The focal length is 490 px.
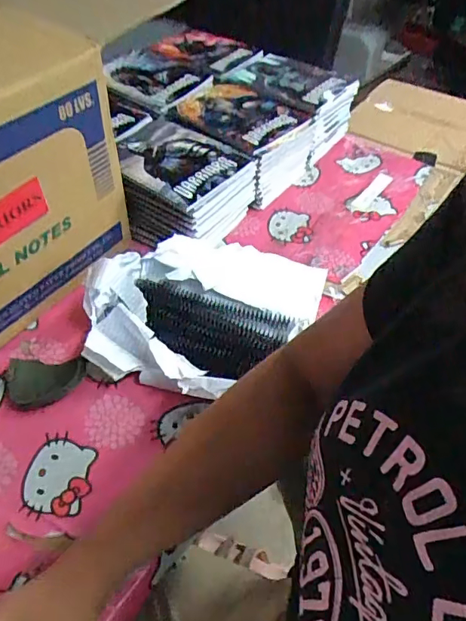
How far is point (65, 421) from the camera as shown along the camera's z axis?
564 mm

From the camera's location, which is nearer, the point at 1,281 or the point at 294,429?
the point at 294,429

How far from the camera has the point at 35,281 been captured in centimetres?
61.5

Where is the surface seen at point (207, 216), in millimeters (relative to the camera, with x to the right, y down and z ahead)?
(-36, -134, 701)

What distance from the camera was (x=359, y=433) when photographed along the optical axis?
0.26 meters

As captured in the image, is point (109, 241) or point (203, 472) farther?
point (109, 241)

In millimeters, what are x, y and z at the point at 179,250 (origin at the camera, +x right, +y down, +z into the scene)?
(-75, -84, 683)

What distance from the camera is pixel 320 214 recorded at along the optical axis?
83.3 cm

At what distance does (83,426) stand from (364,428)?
39.2 centimetres

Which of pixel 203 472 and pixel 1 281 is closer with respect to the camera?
pixel 203 472

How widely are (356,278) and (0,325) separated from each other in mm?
494

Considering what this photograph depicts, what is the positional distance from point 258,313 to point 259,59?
55.8cm

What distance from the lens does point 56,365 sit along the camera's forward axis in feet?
1.96

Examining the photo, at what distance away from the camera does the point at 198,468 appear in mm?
388

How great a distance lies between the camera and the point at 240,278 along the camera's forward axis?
691mm

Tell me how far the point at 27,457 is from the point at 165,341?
0.20 m

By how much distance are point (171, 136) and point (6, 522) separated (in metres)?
0.57

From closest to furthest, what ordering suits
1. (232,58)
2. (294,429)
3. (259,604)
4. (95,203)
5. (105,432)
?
(294,429), (259,604), (105,432), (95,203), (232,58)

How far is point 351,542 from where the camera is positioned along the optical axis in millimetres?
242

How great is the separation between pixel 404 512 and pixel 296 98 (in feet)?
2.63

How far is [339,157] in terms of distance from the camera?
94.7 centimetres

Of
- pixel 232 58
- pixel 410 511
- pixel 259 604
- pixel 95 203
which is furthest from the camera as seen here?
pixel 232 58

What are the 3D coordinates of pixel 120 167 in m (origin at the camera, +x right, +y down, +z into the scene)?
(-0.155, -0.196, 0.673)
